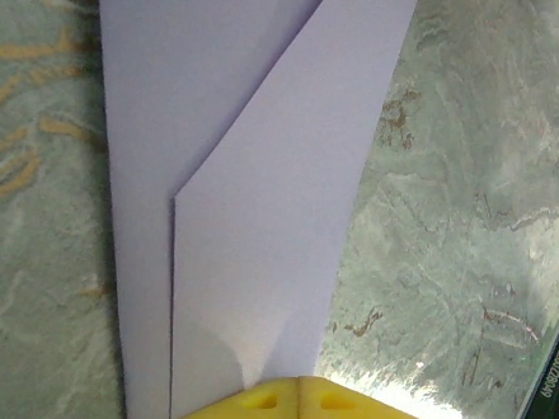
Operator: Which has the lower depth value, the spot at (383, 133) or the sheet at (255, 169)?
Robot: The sheet at (255, 169).
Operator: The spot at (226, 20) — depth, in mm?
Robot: Roughly 71 millimeters.
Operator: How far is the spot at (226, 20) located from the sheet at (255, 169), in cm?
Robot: Roughly 2.2 centimeters.
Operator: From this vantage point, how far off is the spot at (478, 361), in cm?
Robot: Roughly 19.0 centimeters.
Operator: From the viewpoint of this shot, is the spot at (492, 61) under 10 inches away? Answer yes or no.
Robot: Yes.
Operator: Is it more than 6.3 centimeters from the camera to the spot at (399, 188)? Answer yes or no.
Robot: Yes.
